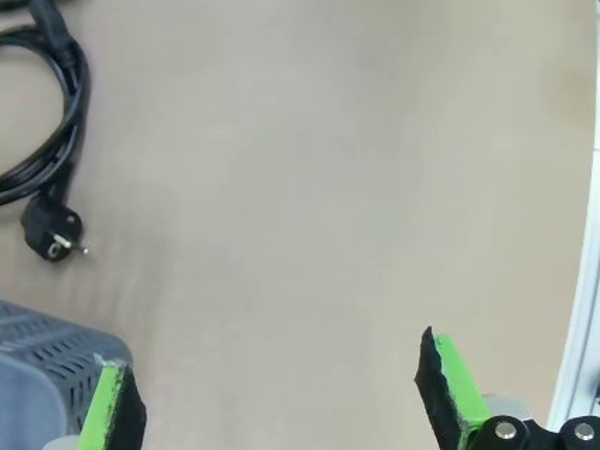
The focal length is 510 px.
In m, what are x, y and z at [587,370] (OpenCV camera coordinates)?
(0.303, 0.150, 0.466)

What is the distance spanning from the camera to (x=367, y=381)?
33.1cm

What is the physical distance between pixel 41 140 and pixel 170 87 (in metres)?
0.104

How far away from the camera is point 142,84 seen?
33.7 centimetres

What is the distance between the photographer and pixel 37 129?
33.7 centimetres

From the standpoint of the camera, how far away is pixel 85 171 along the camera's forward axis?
33.6 cm

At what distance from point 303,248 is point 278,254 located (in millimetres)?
17

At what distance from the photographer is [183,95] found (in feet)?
1.104

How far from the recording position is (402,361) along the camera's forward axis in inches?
13.03

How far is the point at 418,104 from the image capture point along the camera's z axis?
0.334m

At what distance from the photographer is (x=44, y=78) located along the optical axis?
0.338 meters

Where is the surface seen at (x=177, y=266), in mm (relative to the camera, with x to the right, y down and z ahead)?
(-81, 28, 334)

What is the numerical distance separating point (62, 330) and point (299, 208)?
0.176 metres

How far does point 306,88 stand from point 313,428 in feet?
0.752

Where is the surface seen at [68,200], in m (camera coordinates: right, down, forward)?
(-0.162, -0.018, 0.336)

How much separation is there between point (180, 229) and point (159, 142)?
6.1 centimetres

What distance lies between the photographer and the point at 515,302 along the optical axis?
1.085 ft

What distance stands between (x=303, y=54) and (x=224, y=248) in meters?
0.141
